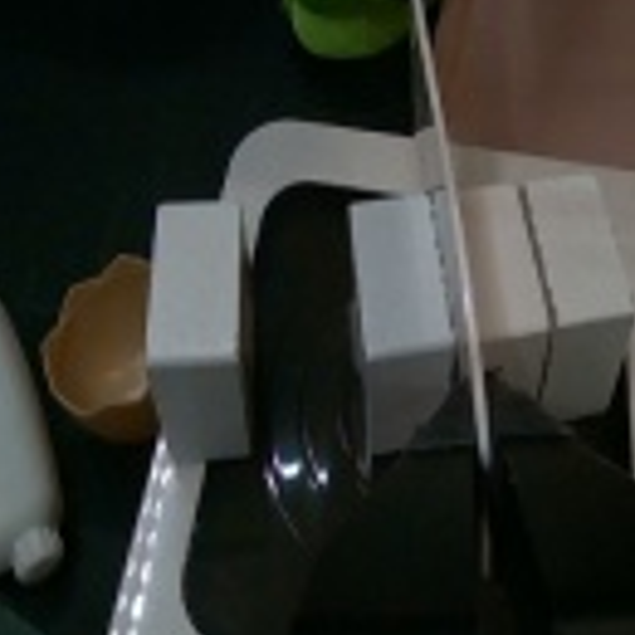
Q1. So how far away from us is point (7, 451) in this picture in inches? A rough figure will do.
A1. 9

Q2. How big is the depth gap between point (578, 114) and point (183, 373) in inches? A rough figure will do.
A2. 5

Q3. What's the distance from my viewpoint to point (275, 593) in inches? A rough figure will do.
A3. 7

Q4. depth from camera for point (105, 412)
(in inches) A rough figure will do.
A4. 9

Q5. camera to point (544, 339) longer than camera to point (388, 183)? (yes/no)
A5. No.

